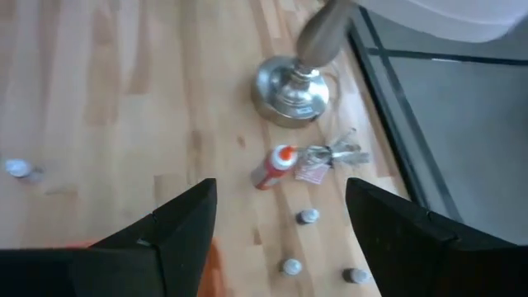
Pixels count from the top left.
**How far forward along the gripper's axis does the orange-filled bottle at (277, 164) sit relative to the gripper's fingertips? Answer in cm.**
19.3 centimeters.

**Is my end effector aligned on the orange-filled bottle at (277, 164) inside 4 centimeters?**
No.

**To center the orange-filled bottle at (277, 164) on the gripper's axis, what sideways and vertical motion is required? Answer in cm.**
Right by 0.6 centimeters, then down by 7.4 centimeters.

